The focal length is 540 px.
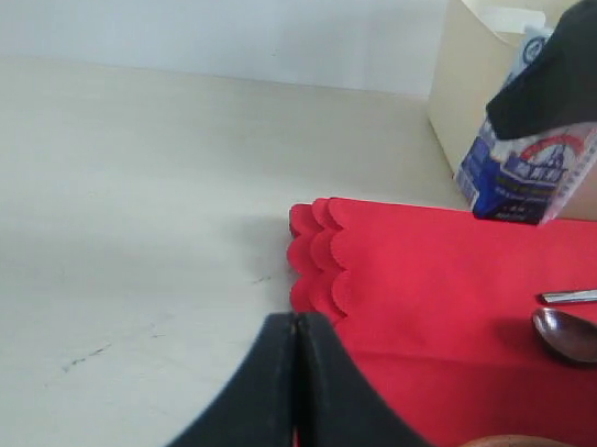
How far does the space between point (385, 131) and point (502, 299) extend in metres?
0.26

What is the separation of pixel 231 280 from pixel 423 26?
41.2 cm

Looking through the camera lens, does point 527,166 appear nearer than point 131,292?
Yes

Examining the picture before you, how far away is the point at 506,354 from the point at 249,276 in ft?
0.58

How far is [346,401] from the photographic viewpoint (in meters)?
0.08

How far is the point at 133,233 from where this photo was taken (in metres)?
0.41

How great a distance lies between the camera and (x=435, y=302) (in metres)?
0.37

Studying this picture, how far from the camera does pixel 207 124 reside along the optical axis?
566 millimetres

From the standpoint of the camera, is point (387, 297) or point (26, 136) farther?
point (26, 136)

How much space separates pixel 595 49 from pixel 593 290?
0.796 feet

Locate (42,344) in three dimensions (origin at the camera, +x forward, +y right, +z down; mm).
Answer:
(325, -152, 72)

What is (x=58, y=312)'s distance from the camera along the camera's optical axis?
1.133 feet

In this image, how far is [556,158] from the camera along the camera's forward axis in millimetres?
258

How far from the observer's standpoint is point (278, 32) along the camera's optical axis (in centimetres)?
63.4

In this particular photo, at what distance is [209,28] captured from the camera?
24.90 inches

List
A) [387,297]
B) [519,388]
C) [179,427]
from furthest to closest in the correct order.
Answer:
[387,297] > [519,388] > [179,427]

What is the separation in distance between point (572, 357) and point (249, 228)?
9.45 inches

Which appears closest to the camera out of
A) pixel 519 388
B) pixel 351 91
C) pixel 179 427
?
pixel 179 427

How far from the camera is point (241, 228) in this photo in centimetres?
43.0

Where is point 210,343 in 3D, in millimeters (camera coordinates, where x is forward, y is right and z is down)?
(337, -54, 74)

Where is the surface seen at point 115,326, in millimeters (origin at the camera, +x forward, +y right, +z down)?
(340, -114, 64)

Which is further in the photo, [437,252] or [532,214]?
[437,252]

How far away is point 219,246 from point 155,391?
130 millimetres
